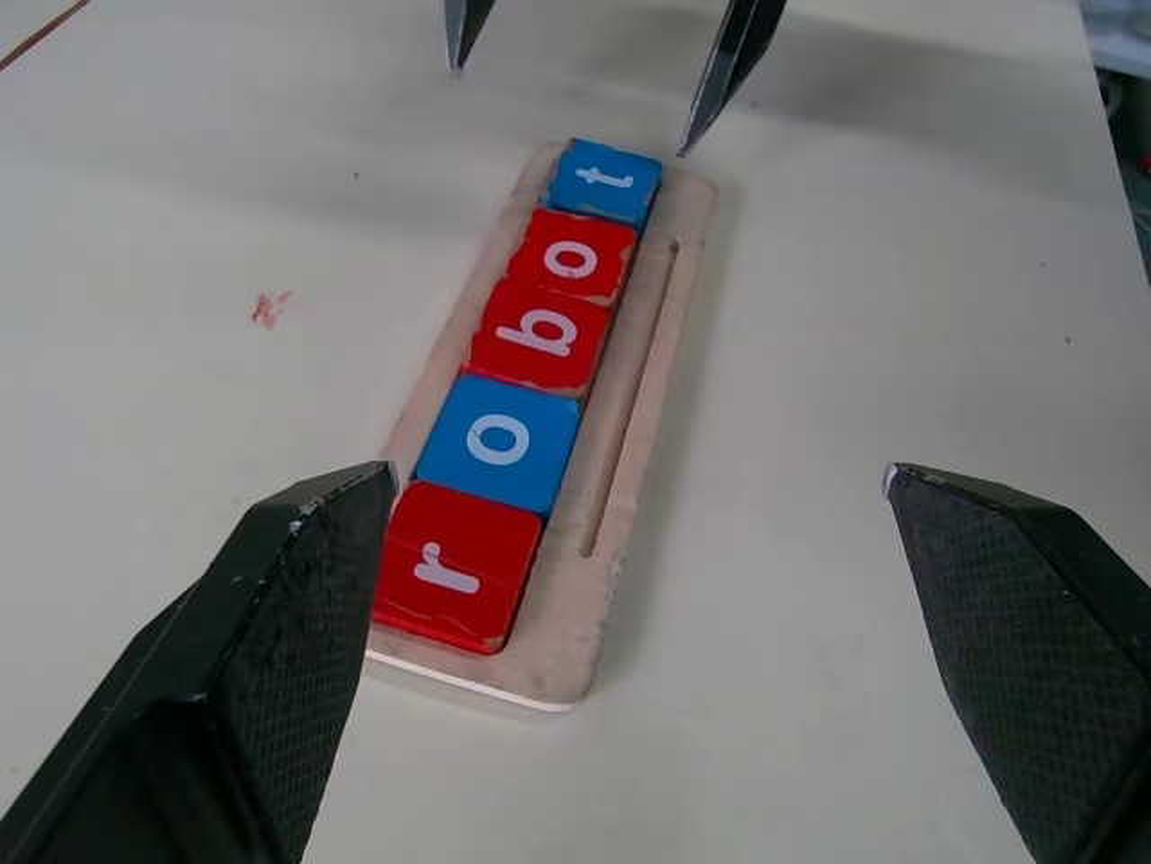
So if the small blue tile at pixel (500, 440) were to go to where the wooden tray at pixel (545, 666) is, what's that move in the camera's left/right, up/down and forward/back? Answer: right 1.1 cm, down 4.5 cm, back 2.0 cm
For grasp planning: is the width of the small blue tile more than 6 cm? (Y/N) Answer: N
